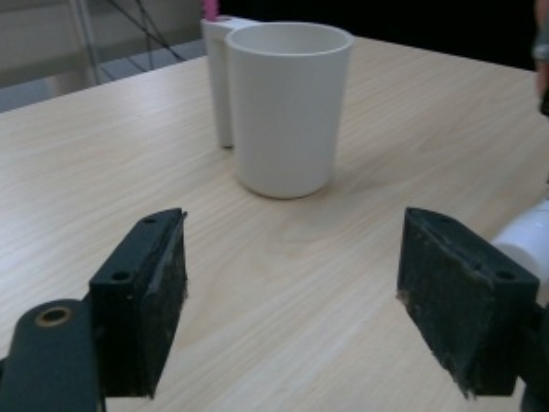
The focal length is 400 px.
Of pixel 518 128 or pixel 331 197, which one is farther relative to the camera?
pixel 518 128

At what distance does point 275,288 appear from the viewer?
0.698 feet

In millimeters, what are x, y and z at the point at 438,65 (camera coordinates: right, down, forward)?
(205, -176, 510)

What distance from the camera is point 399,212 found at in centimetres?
26.6

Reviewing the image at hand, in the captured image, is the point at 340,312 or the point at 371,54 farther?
the point at 371,54

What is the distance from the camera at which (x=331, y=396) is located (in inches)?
6.52

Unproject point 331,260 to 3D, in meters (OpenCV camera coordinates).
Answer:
(0.032, 0.031, 0.229)

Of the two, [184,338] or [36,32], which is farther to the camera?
[36,32]

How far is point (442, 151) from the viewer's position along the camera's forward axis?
0.332 metres

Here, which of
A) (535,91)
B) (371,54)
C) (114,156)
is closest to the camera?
(114,156)

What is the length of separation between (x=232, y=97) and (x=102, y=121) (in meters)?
0.188

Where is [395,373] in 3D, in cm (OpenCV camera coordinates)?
(5.2, 7.2, 17.4)

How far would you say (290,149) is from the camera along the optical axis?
252mm

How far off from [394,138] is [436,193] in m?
0.084

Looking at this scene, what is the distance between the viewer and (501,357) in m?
0.071

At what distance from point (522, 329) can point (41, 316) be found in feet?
0.264

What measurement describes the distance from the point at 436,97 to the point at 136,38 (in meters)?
1.574

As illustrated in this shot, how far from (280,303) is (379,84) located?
33.7 cm

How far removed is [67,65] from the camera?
1.552m

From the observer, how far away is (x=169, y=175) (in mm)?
303

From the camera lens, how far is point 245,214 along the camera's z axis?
26.4cm

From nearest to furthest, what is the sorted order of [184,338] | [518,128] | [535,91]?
[184,338], [518,128], [535,91]

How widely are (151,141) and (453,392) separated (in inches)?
11.35
